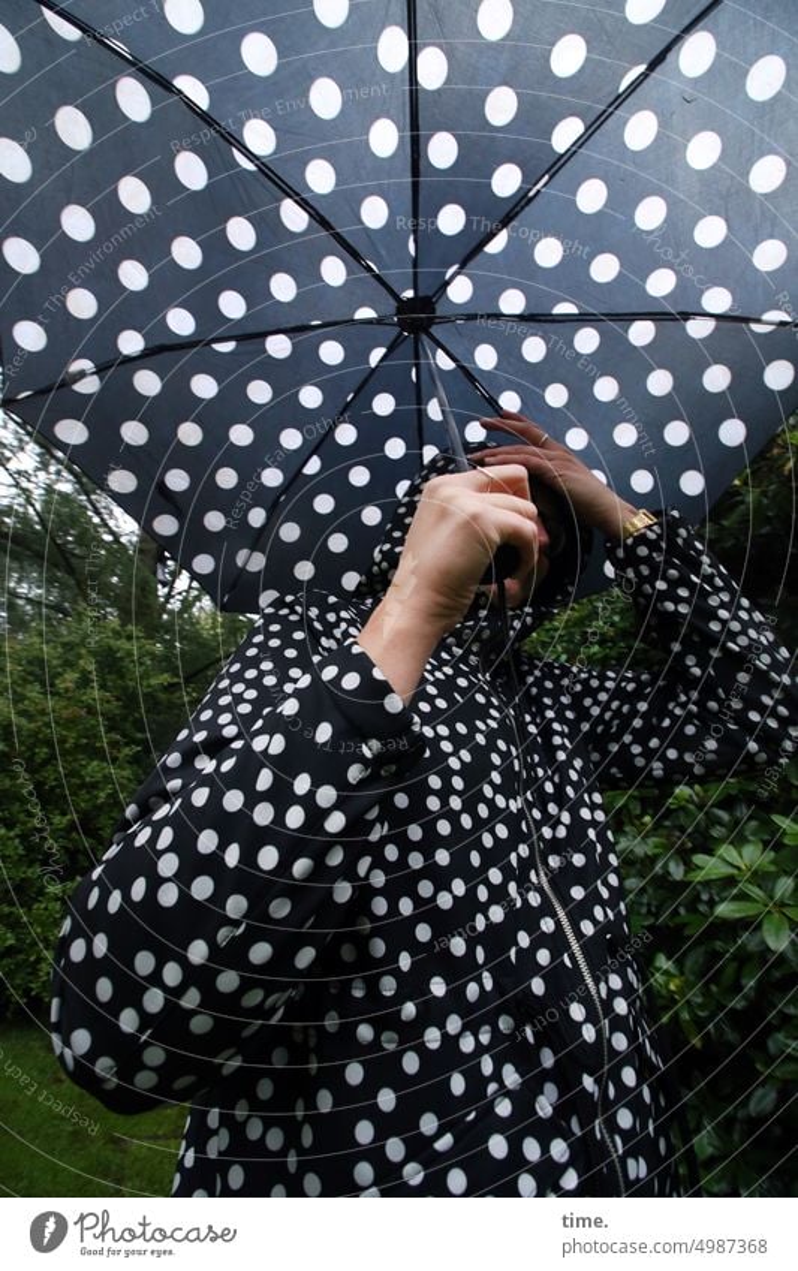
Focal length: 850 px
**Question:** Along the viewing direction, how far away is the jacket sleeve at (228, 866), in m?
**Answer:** 0.478 meters.

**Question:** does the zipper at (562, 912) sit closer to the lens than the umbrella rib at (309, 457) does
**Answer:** Yes.

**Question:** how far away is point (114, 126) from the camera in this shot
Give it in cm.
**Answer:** 64.2 centimeters.

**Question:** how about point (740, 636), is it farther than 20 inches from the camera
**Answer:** Yes.

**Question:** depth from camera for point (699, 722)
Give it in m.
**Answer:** 0.884 meters.

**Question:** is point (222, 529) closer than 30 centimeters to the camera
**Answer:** No.

